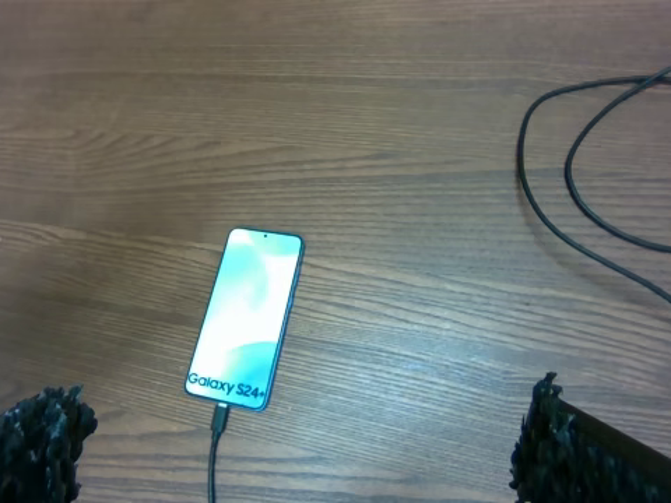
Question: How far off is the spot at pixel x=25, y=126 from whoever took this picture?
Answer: approx. 20.6 inches

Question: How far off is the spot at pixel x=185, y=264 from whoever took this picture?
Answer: approx. 17.0 inches

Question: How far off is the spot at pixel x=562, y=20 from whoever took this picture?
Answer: approx. 19.3 inches

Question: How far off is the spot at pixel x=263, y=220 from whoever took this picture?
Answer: approx. 17.4 inches

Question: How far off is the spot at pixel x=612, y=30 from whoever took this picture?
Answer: approx. 18.8 inches

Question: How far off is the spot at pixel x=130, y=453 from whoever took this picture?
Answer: approx. 14.7 inches

